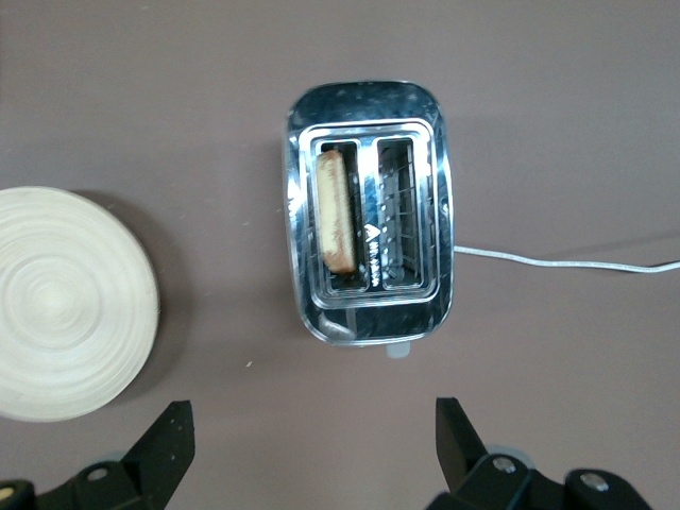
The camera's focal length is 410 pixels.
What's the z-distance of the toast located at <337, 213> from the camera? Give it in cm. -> 37.2 cm.
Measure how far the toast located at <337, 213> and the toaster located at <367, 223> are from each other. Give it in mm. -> 30 mm.
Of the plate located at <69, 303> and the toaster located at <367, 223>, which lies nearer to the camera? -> The toaster.
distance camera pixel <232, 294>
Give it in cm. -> 56.5 cm.
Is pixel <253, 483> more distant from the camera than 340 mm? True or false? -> True.
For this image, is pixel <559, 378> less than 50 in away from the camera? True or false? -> True.
